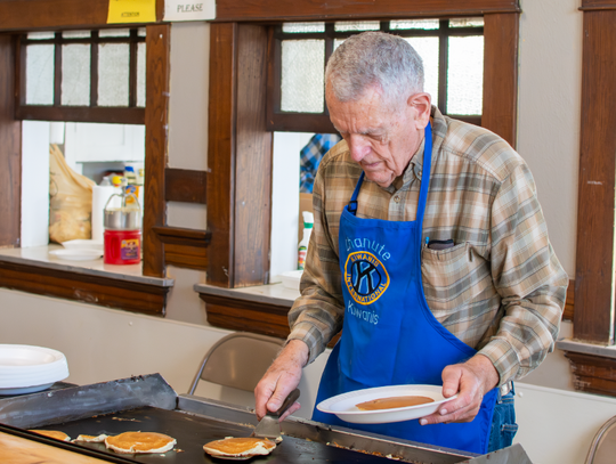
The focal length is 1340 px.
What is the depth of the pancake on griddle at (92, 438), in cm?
190.2
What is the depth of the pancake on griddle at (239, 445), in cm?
184.4
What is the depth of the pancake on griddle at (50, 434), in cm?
189.0
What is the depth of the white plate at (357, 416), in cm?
180.6
